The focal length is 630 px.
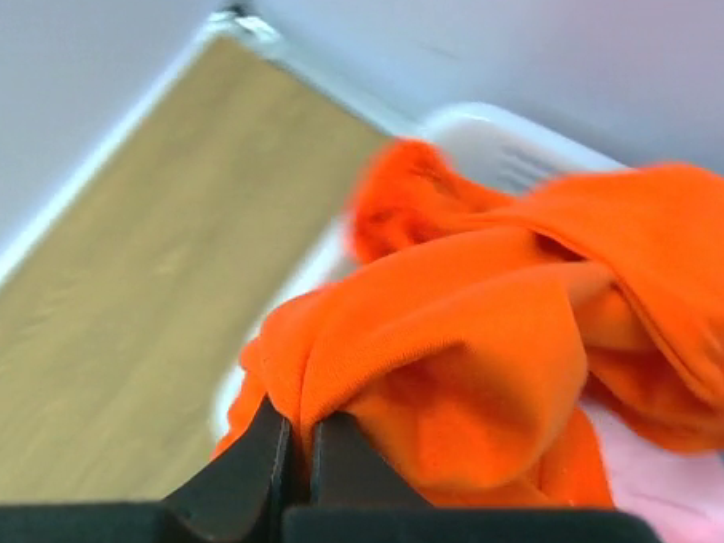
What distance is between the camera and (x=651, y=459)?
25.8cm

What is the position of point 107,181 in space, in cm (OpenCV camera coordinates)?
(-24.3, -8.6, 59.3)

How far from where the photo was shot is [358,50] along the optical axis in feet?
1.809

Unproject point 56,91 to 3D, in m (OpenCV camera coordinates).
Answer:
(-0.263, -0.154, 0.536)

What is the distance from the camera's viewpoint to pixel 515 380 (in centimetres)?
13.0

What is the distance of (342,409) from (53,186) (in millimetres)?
563

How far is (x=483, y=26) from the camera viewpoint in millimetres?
399

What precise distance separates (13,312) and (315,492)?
587mm

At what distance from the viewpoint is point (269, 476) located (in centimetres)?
8.7

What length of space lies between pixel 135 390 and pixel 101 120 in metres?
0.257

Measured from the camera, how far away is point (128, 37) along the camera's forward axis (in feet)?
1.826

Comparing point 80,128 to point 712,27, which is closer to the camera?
point 712,27

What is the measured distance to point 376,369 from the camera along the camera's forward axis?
117 mm

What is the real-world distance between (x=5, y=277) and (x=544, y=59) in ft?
1.682

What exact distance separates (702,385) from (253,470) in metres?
0.163

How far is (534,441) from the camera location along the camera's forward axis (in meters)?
0.132

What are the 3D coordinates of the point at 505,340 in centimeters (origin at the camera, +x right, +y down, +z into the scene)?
(3.0, 1.4, 13.0)

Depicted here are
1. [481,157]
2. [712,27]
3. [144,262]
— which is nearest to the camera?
[712,27]

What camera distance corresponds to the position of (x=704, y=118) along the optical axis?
32.6cm

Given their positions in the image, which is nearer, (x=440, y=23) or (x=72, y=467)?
(x=440, y=23)

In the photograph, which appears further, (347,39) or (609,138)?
(347,39)

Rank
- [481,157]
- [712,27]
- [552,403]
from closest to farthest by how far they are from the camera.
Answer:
[552,403] → [712,27] → [481,157]

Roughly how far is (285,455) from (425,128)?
355 millimetres
